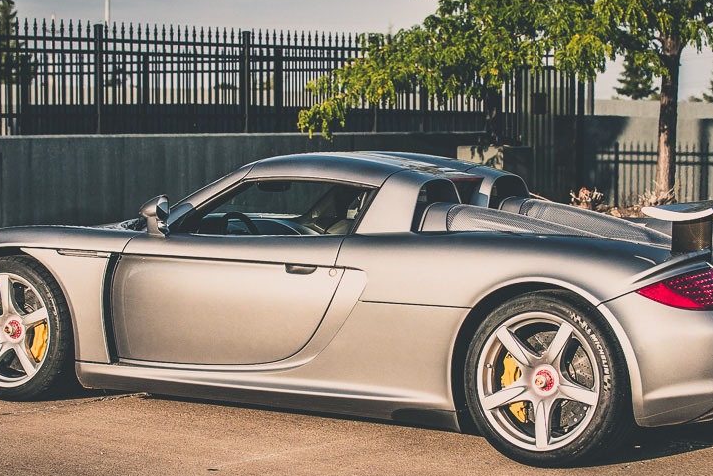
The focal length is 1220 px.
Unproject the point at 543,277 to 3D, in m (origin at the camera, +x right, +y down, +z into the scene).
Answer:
(0.76, 0.16, 4.97)

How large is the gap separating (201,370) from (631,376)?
2020mm

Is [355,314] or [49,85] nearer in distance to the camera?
[355,314]

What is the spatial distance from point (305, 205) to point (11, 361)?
175cm

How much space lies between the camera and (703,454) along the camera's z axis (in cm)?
525

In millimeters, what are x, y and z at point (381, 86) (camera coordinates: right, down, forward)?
(357, -2169, 17528)

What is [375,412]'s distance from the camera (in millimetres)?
5353

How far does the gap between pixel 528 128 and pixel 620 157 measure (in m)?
1.85

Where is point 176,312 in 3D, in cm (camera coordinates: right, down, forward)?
(-85, 35, 576)

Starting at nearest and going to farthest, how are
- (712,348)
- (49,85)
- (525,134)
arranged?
(712,348), (49,85), (525,134)

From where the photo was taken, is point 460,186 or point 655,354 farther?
point 460,186

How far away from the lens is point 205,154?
1863 cm

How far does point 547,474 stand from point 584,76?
502 inches

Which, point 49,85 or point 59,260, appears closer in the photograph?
point 59,260

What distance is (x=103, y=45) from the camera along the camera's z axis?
17.5 meters

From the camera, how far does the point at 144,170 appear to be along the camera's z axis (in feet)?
59.0

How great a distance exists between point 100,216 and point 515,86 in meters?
7.44

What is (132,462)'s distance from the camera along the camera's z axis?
16.6ft

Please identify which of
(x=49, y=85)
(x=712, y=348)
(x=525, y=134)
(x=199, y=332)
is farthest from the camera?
(x=525, y=134)

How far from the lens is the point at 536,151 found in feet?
68.4

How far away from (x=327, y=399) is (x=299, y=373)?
182mm

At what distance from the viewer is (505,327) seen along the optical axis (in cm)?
503

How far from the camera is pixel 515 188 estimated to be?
20.2 feet
